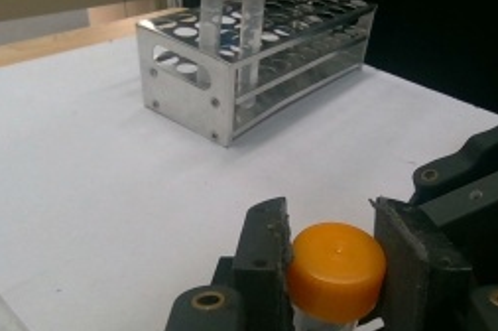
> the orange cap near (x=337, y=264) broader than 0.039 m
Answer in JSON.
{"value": false}
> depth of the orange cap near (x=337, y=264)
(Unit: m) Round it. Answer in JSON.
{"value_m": 0.10}
